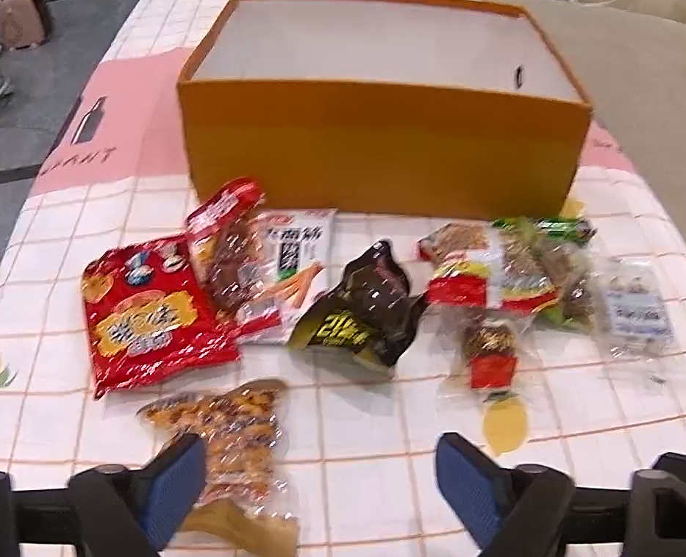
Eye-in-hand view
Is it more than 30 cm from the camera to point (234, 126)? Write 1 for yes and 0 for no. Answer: 1
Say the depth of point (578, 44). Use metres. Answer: It's 0.727 m away.
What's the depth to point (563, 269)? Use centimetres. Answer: Estimated at 32.6 cm.
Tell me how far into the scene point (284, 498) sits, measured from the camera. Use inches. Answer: 10.5 in or so.
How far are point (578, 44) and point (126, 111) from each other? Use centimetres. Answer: Roughly 64.2 cm.
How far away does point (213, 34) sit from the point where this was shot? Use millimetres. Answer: Point (213, 34) sits about 423 mm away.
